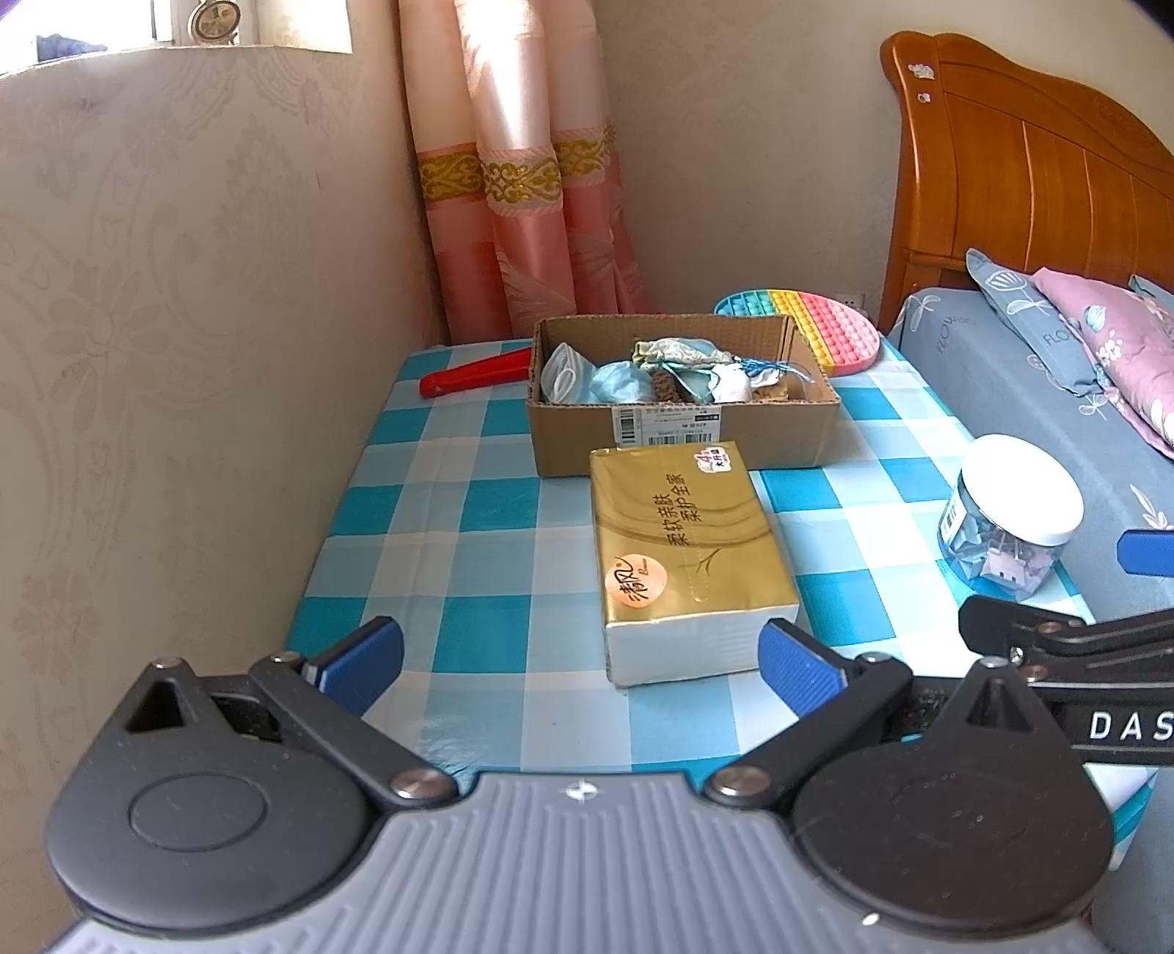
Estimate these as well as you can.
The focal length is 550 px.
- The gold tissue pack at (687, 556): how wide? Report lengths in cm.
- Roughly 9.5 cm.
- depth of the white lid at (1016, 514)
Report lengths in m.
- Roughly 0.253 m from the viewpoint.
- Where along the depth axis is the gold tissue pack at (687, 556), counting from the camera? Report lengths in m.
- About 0.267 m from the camera.
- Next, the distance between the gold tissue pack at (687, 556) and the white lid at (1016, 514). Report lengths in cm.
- About 21.2 cm, straight-line.
